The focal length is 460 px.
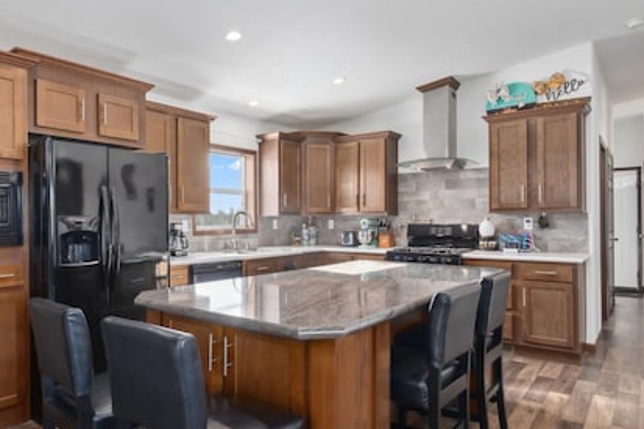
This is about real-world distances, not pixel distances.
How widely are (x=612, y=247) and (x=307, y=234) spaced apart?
4019mm

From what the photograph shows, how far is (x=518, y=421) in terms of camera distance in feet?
9.71

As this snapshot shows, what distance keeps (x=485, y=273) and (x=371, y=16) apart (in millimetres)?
2076

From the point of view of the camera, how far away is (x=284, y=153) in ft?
18.7

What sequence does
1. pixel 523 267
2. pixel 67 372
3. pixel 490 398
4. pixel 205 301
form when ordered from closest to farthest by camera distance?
1. pixel 67 372
2. pixel 205 301
3. pixel 490 398
4. pixel 523 267

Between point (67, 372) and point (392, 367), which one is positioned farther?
point (392, 367)

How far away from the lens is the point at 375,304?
1762mm

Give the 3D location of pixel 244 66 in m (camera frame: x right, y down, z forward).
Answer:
(-0.72, -1.32, 4.08)

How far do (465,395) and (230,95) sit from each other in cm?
372

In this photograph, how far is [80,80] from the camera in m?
3.02

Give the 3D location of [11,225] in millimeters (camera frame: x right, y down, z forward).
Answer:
(-1868, 66, 2510)

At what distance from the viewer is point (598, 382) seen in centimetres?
375

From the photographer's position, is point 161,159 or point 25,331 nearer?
point 25,331

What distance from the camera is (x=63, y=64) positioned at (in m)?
2.88

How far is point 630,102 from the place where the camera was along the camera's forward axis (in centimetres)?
718

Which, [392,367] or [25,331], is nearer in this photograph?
[392,367]

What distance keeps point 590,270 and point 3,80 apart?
16.8 feet

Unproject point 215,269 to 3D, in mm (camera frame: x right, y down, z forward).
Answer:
(-995, 508, 4110)

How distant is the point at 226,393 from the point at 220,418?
1.00 ft

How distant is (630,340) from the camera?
5051 millimetres

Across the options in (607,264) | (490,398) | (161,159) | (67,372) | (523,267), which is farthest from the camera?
(607,264)

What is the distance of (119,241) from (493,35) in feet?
11.6

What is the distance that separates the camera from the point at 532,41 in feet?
14.7
